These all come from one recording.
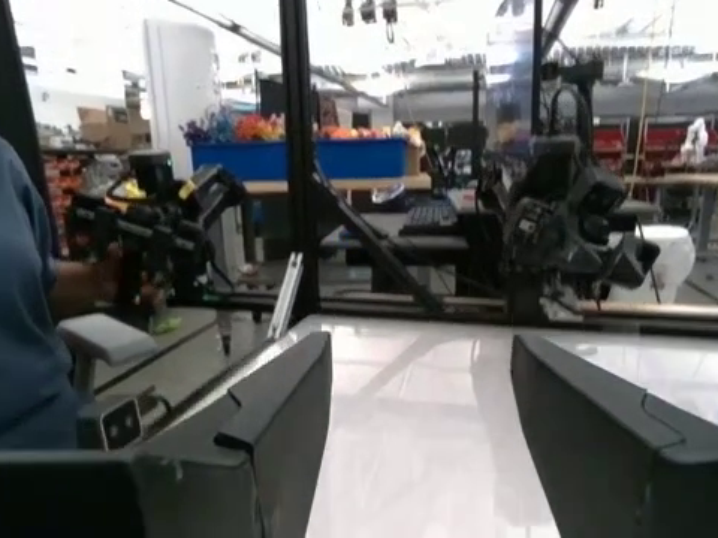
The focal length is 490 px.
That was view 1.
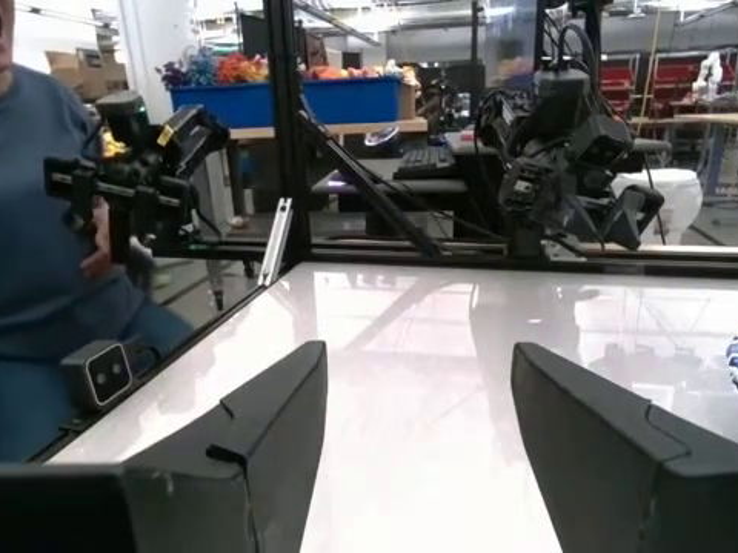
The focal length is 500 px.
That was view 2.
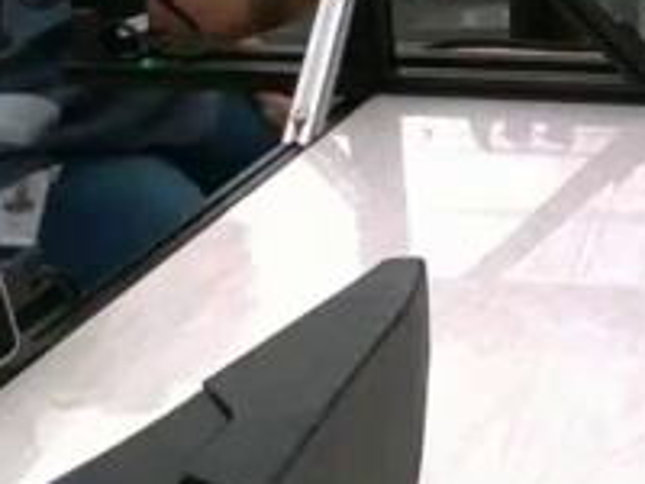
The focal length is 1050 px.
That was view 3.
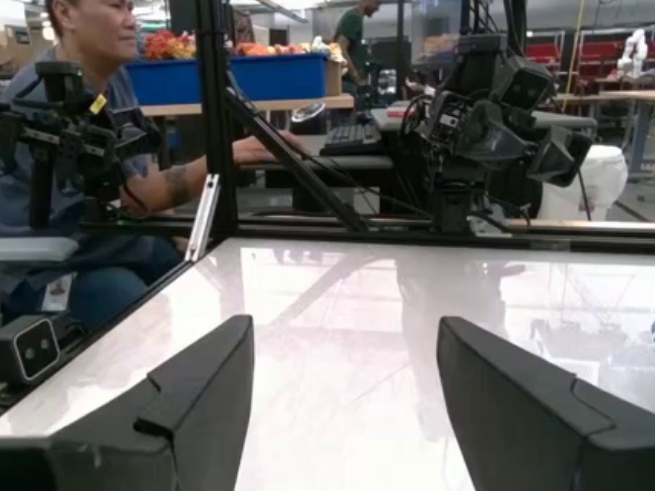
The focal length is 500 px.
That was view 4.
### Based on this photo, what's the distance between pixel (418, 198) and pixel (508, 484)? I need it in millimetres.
967 millimeters

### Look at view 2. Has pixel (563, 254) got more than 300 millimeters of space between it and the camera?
yes

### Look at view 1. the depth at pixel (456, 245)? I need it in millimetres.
1080 millimeters

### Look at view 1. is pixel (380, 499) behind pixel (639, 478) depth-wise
yes

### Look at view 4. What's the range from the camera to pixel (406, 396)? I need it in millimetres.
407 millimeters

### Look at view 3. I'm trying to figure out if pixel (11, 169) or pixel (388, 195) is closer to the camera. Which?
pixel (388, 195)

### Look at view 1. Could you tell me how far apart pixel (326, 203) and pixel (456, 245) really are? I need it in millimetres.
400 millimeters

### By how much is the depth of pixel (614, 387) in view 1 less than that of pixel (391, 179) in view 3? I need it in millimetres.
597 millimeters

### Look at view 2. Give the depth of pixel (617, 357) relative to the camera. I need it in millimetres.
492 millimeters

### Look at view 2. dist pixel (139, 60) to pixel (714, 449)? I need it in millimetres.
4286 millimeters

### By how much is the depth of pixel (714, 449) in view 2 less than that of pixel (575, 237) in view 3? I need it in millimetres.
502 millimeters

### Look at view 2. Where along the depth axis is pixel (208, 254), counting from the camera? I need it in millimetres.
867 millimeters

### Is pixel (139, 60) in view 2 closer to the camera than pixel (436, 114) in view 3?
no

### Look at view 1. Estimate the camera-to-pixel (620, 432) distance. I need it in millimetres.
66 millimeters

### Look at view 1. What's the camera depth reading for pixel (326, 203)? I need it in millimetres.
794 millimeters

